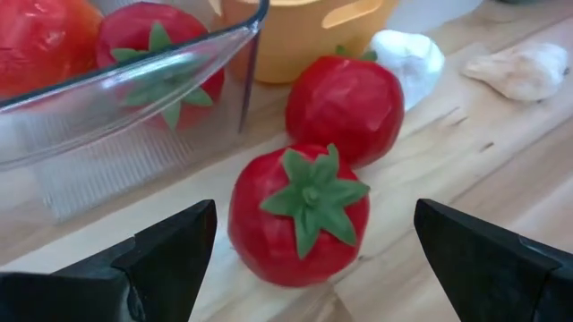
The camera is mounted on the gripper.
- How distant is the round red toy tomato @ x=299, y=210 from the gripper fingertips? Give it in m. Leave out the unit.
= 0.008
